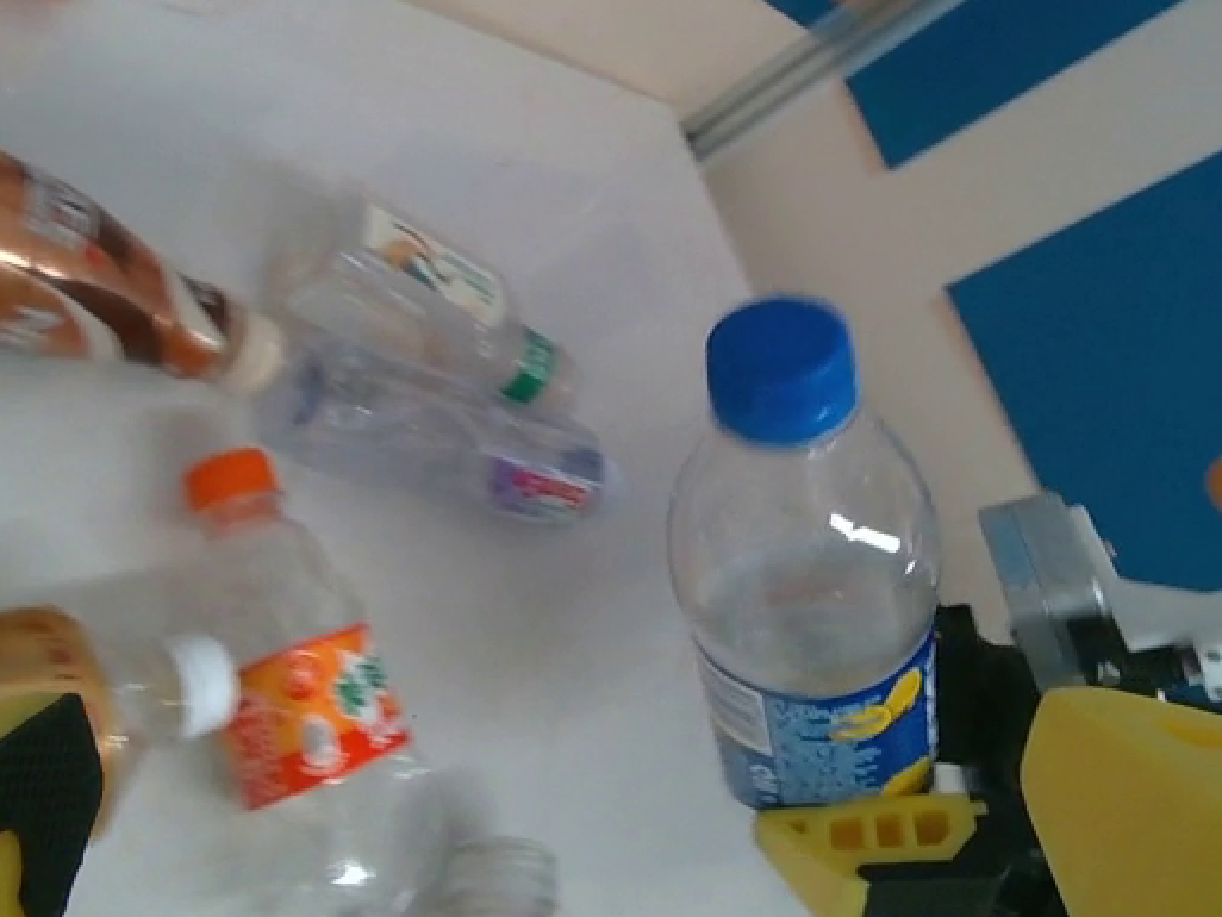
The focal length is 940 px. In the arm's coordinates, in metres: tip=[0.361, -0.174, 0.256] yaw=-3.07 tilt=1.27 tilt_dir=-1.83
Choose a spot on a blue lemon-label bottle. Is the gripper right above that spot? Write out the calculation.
Blue lemon-label bottle: at (808, 582)
Where the gripper would land: left of the picture
Error right in the picture ≈ 0.118 m
Error up in the picture ≈ 0.072 m
Picture right, in the arm's axes = (cos(yaw), sin(yaw)) = (cos(-3.07), sin(-3.07)) = (-0.997, -0.072)
Picture up, in the arm's axes = (-sin(yaw), cos(yaw)) = (0.072, -0.997)
Move = error right × picture right + error up × picture up = 0.118 × (-0.997, -0.072) + 0.072 × (0.072, -0.997) = (-0.112, -0.080) m
Goal = tip + move = (0.361, -0.174) + (-0.112, -0.080) = (0.249, -0.254) m
Length of the move = √((-0.112)² + (-0.080)²) = 0.138 m
Lined up (within 0.02 m)? 0.138 ≥ 0.02, so no
